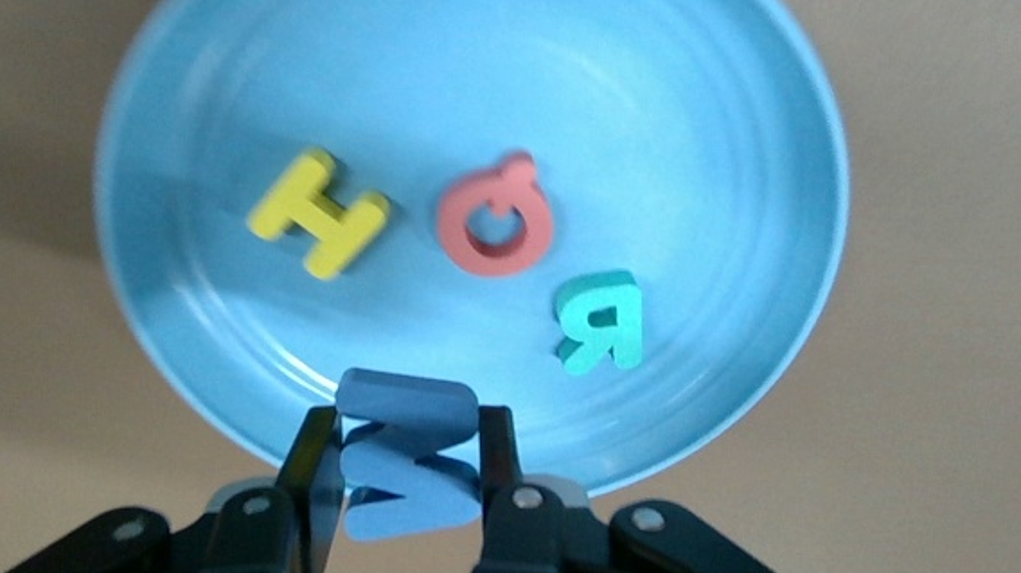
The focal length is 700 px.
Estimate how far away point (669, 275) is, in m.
0.21
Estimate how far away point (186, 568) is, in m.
0.11
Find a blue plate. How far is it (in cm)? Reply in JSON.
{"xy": [425, 22], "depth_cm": 17.7}
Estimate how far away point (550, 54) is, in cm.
18.1
